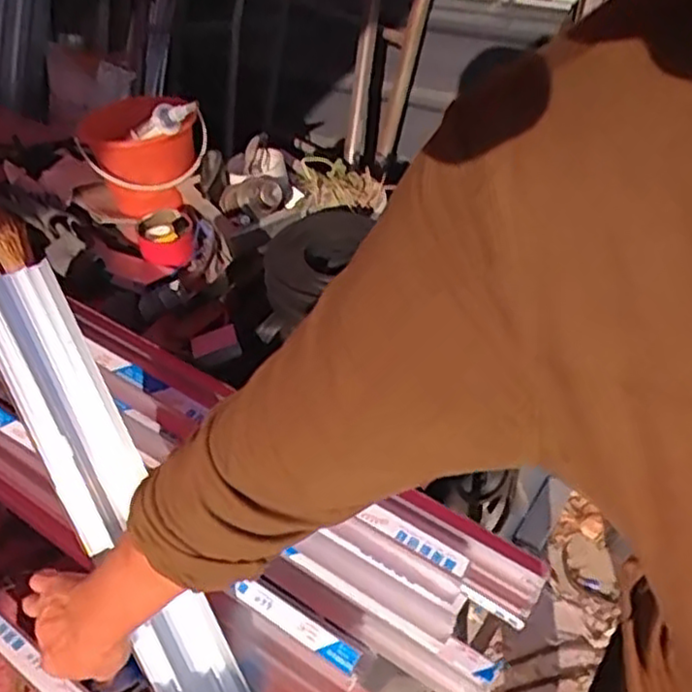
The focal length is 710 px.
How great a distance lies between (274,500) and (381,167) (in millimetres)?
1672

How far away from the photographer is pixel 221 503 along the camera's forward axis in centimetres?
40.6

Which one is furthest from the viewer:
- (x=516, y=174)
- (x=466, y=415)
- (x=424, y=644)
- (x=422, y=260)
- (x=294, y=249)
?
(x=294, y=249)

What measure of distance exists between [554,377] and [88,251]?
3.737 feet

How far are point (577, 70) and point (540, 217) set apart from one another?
44 mm

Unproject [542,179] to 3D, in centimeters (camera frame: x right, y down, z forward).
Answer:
(6.1, -5.2, 22.2)

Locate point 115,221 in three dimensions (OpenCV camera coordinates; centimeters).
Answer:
(-42.9, -23.2, 132.4)

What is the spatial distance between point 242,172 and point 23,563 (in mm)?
754

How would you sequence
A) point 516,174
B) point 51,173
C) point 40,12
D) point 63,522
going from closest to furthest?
point 516,174 → point 63,522 → point 51,173 → point 40,12

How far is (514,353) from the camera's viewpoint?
0.846 feet

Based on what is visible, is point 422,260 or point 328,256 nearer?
point 422,260

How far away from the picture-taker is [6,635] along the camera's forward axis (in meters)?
0.66

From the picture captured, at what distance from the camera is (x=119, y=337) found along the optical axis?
873mm

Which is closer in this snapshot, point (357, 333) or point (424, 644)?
point (357, 333)

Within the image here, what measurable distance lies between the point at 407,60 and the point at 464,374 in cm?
166.7

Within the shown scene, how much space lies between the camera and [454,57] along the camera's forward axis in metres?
1.94

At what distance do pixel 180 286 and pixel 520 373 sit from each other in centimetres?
94.3

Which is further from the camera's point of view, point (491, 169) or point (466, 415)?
point (466, 415)

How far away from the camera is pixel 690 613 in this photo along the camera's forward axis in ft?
0.85

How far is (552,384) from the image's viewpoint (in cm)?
25.7

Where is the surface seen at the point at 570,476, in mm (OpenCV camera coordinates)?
(93, 54, 295)

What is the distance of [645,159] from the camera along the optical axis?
0.662ft

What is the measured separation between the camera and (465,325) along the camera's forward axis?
0.26 m
